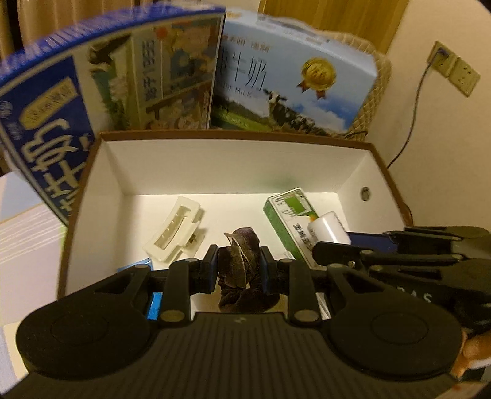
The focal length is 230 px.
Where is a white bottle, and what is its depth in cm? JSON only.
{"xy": [328, 229], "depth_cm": 17.0}
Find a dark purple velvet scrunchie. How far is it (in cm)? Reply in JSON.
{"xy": [242, 276], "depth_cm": 13.5}
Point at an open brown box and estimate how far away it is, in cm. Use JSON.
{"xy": [233, 167], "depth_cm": 28.1}
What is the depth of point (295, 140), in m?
0.254
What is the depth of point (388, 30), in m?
0.451
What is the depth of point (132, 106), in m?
0.224
